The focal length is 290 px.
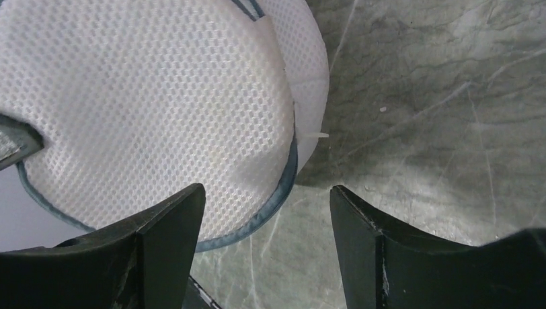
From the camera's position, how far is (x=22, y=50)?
0.446 ft

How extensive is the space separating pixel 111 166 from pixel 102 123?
0.078ft

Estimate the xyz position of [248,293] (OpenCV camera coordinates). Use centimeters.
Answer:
(-2.6, 14.8, 31.0)

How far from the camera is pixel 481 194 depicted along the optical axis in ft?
0.455

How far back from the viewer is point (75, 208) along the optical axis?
0.171 metres

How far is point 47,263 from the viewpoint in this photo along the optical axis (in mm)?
49

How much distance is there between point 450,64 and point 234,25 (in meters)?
0.109

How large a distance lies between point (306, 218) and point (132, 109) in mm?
149

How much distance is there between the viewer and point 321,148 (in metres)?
0.215

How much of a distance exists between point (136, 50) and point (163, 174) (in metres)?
0.064

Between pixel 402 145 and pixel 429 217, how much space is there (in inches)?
1.67

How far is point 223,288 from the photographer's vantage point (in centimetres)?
35.3

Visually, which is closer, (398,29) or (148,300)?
(148,300)

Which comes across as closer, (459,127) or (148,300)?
(148,300)

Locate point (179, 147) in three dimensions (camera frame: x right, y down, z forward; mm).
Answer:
(-49, -4, 153)

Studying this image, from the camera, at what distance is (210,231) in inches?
6.40

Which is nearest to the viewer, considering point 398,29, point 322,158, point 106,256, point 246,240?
point 106,256

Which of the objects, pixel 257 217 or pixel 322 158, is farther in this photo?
pixel 322 158

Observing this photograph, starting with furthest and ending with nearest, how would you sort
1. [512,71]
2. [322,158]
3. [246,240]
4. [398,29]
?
[246,240], [322,158], [398,29], [512,71]

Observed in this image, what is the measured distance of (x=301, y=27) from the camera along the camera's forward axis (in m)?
0.149

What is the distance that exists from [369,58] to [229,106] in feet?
0.316

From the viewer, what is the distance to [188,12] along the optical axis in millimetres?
129

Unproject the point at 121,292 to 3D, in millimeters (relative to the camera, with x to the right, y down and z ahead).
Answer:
(-37, 34, 71)
